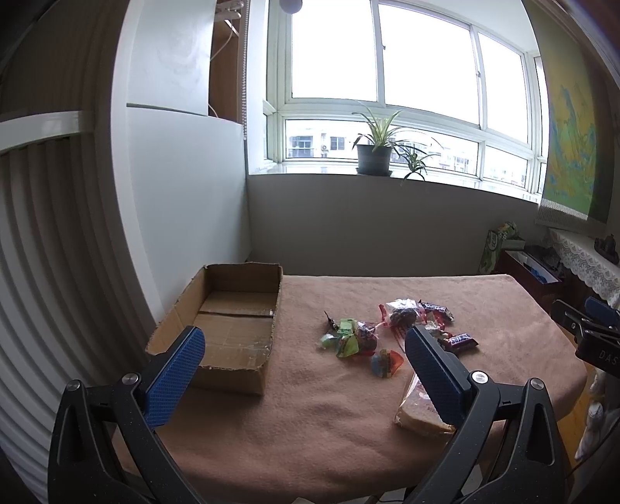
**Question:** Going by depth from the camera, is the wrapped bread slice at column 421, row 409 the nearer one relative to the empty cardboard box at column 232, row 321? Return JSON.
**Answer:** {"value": true}

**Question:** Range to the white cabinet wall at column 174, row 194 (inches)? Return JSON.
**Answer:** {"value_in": 16.0}

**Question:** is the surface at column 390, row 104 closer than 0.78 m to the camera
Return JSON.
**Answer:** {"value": false}

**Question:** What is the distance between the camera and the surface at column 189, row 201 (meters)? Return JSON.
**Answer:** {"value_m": 0.466}

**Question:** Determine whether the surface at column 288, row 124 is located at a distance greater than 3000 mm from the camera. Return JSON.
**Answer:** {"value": false}

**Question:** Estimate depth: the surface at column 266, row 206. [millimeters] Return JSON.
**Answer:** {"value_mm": 914}

